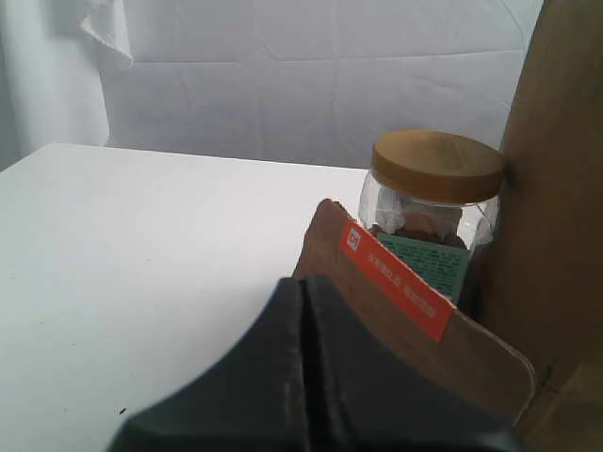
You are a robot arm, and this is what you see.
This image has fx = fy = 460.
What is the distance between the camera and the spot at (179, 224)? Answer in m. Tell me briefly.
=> From the viewpoint of this photo, the spot at (179, 224) is 0.523 metres away.
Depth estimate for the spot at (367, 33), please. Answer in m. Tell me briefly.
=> Along the camera's viewing axis, the spot at (367, 33) is 0.761 metres out.
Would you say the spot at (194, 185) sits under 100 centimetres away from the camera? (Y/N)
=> Y
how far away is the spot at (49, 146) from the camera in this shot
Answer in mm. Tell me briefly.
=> The spot at (49, 146) has a depth from the camera of 698 millimetres.
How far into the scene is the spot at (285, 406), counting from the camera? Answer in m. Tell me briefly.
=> The spot at (285, 406) has a depth from the camera of 0.060 metres.
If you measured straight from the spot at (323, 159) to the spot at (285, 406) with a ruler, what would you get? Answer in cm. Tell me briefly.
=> As the crow flies, the spot at (323, 159) to the spot at (285, 406) is 82.8 centimetres.
